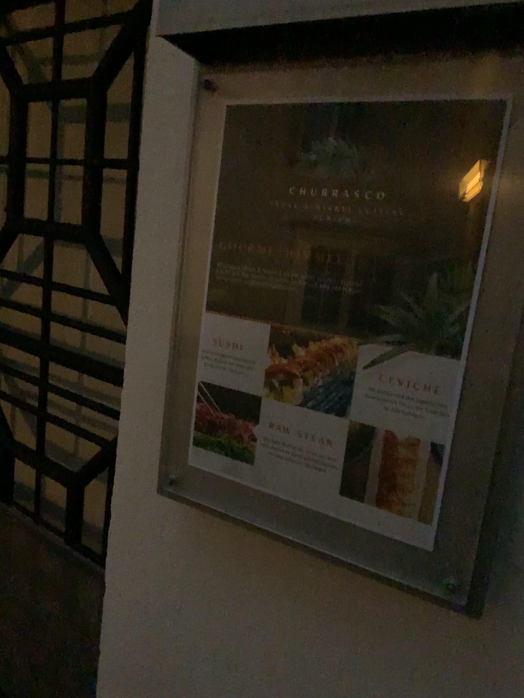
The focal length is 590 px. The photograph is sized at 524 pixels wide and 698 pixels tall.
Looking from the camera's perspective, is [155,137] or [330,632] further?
[155,137]

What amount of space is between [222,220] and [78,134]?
1.10 metres

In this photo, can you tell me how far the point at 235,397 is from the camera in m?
0.67

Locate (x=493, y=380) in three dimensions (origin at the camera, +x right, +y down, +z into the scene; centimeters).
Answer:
(21, 3, 53)

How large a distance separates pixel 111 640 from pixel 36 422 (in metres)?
0.93

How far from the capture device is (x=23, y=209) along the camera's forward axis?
62.9 inches

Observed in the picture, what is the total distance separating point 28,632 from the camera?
5.41 feet

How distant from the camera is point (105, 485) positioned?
1.63 meters

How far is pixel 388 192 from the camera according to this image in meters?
0.56

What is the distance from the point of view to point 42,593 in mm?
1594

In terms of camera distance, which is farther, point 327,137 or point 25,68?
point 25,68

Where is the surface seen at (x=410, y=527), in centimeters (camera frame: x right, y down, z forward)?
(15, 18, 58)

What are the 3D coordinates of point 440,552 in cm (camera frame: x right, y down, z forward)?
(17, 20, 57)

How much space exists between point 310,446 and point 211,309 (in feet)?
0.64

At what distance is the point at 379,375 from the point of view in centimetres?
58

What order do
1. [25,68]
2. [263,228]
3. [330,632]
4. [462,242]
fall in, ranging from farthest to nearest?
[25,68], [330,632], [263,228], [462,242]

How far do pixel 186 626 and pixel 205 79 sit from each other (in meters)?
0.70

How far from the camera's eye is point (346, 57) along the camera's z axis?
0.57 meters

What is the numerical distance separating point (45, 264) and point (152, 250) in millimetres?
852

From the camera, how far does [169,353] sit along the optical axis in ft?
2.45

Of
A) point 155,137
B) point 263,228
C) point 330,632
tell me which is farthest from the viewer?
point 155,137

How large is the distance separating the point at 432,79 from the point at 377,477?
383 millimetres

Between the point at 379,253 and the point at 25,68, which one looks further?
the point at 25,68
